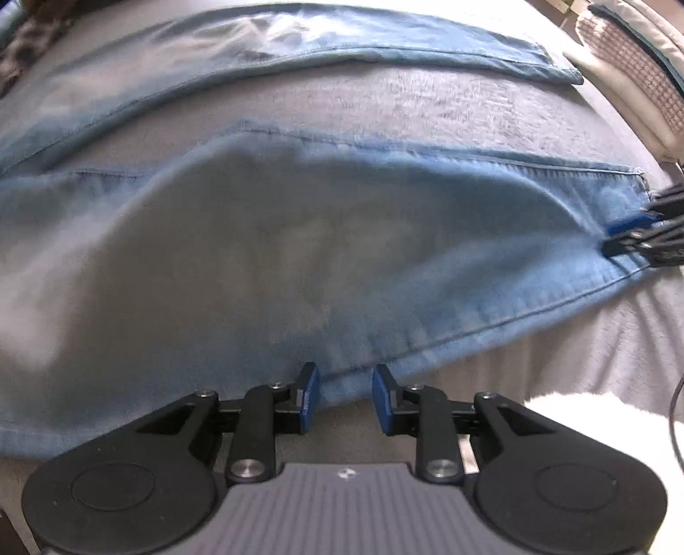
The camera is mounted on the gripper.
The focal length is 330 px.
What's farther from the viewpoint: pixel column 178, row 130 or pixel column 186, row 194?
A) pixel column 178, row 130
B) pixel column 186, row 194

A

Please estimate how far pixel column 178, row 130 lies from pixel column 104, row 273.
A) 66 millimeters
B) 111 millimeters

B

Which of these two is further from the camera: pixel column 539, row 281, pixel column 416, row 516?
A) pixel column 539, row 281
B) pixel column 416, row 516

A

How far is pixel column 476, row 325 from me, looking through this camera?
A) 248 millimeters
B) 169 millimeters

B

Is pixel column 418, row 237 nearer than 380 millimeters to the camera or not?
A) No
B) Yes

B

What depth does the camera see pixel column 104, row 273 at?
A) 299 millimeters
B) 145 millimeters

B

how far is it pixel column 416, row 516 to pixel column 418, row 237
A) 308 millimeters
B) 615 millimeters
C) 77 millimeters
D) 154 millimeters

D

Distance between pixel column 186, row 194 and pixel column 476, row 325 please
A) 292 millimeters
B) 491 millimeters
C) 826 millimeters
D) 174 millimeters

D

